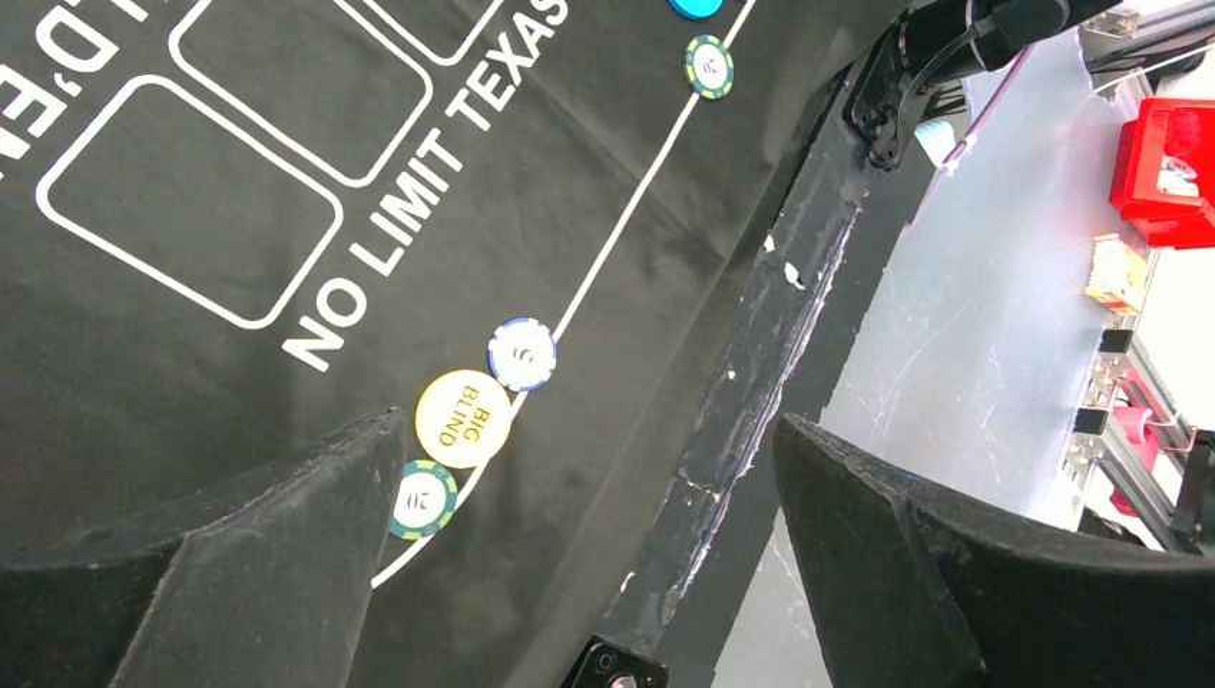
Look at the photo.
- Is the breadth of the white chip @ column 522, row 354 smaller than 0.08 m?
- yes
- Checking: how far is the green chip @ column 427, row 498 from my camera right now? A rough figure will do.
- about 0.31 m
- Estimate the camera's range to the yellow button disc. A rough figure will do.
- about 0.32 m
